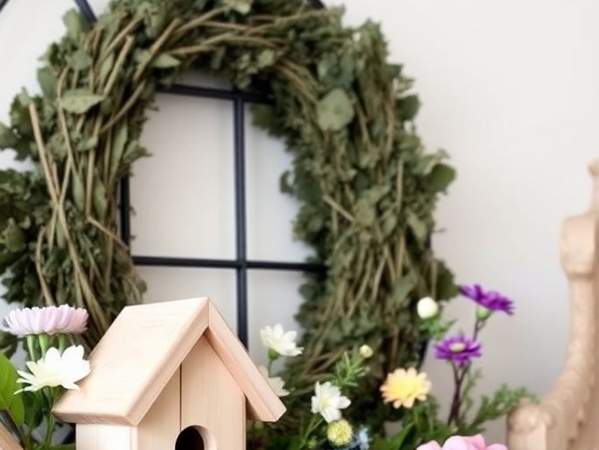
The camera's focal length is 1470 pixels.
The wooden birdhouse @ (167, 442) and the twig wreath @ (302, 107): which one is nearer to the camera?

the wooden birdhouse

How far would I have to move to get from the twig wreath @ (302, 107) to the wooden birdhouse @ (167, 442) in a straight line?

roughly 340 millimeters

